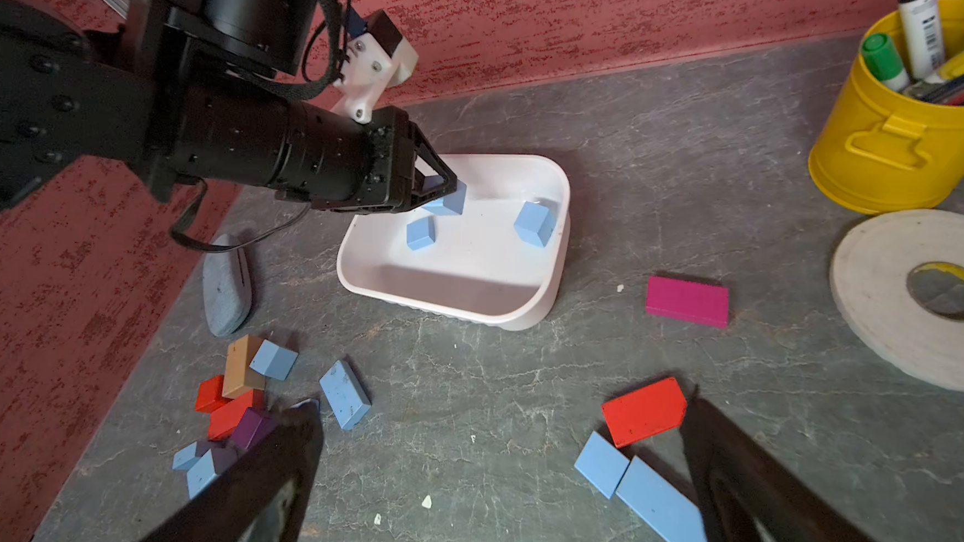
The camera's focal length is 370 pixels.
**Question:** Which arrow key, left or right, moves a cursor on this image from the tape roll toward the blue cube seen at x=347, y=399?
**Answer:** left

**Question:** With zero at the image's left edge, would a horizontal ruler reading at the magenta brick seen at x=677, y=299 exceed one at the tape roll?
**Answer:** no

**Question:** Splitting the photo into two halves along a vertical line through the gripper, is the blue cube seen at x=347, y=399 found in the right or left part?
**Answer:** left

